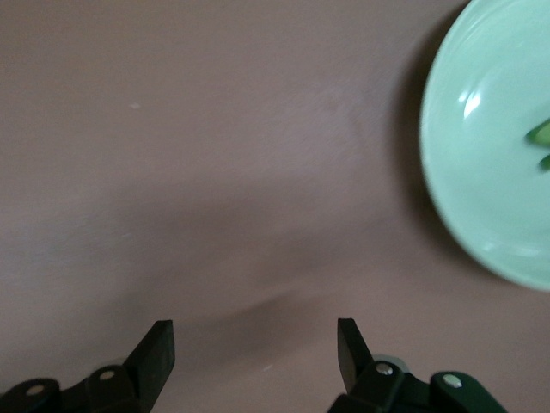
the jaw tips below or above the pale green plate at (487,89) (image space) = below
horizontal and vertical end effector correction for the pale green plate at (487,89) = right: 0.14 meters, up: 0.13 meters
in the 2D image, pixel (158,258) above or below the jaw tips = above
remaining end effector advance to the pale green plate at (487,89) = 0.06 meters
